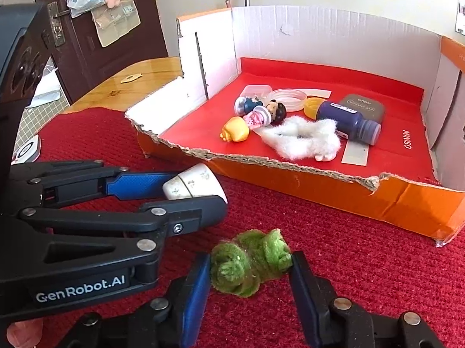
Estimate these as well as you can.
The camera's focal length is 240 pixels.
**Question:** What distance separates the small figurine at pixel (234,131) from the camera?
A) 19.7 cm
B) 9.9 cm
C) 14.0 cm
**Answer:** A

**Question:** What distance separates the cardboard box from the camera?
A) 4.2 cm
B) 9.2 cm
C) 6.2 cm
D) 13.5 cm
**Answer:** B

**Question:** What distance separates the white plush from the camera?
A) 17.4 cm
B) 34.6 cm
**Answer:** A

